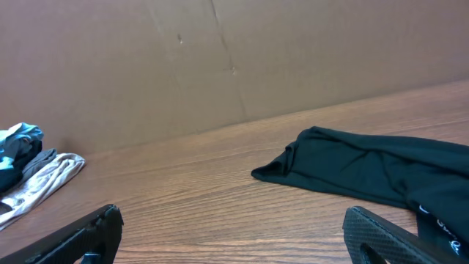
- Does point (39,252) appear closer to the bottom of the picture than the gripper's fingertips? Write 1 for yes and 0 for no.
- 1
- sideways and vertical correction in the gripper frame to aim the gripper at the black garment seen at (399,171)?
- right: 21.9 cm; down: 10.6 cm
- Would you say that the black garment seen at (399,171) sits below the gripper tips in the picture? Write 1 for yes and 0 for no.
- 0
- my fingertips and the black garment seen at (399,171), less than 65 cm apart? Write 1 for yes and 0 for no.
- 1
